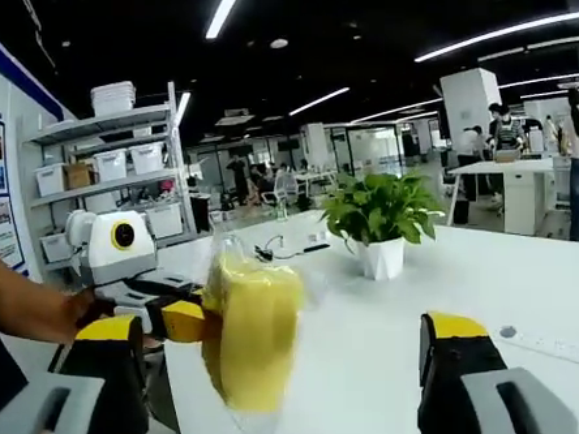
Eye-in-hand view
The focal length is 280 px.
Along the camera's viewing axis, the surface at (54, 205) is 197 cm out.
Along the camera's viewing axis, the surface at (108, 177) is 186 cm out.
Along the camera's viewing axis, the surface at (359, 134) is 521 cm out.
